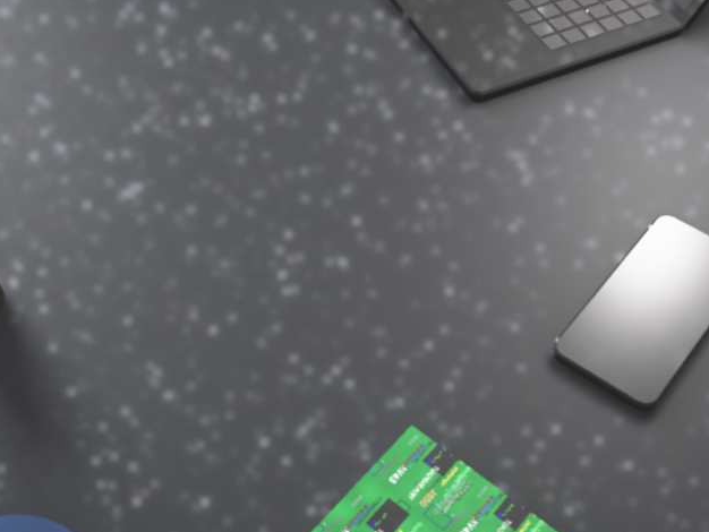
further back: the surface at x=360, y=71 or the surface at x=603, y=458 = the surface at x=360, y=71
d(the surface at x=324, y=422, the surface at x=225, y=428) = 61mm
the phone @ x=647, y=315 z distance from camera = 640mm
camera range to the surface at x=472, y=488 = 550mm
